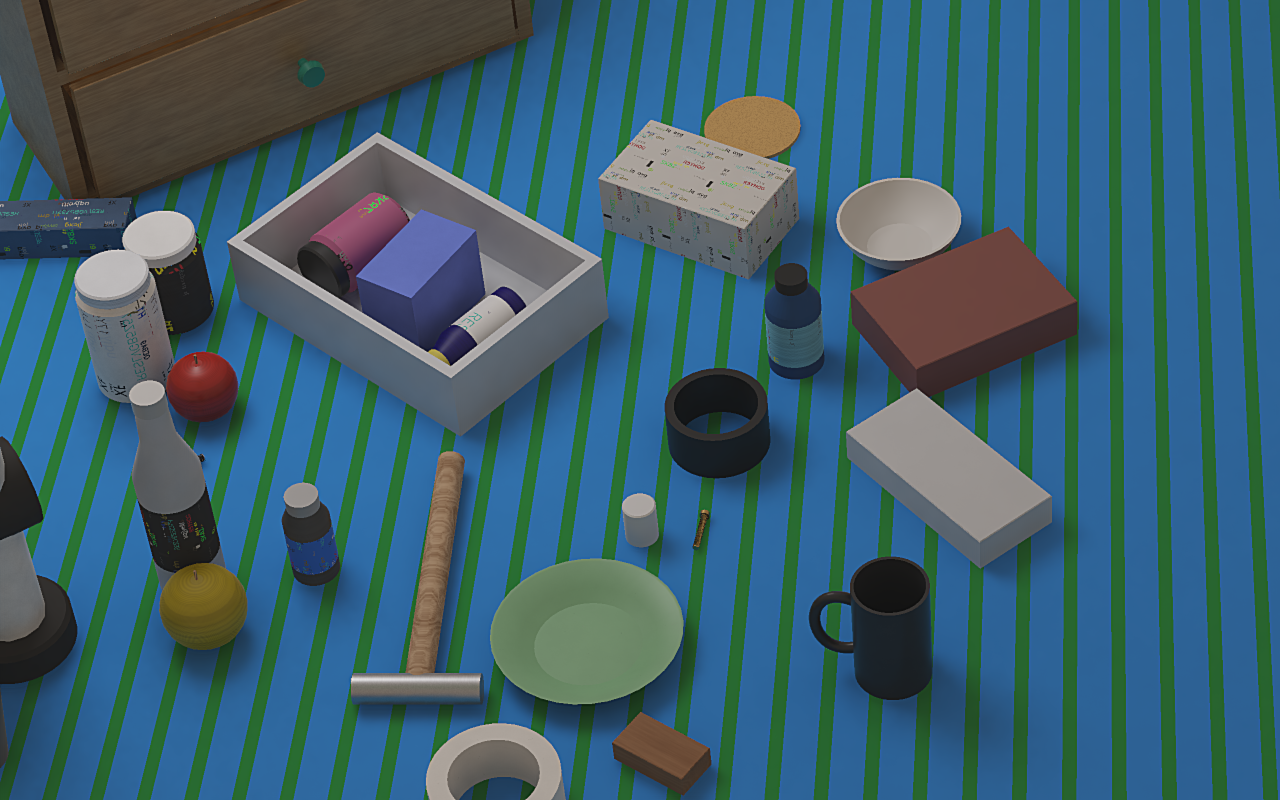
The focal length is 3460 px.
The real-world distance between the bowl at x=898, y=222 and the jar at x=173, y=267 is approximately 2.3 feet.
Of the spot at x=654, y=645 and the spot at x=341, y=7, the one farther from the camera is the spot at x=341, y=7.
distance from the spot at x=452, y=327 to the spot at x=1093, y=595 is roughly 2.1 feet
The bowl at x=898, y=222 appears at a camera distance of 10.9 feet.
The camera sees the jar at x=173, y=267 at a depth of 10.6 feet.
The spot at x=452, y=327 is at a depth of 10.5 feet.
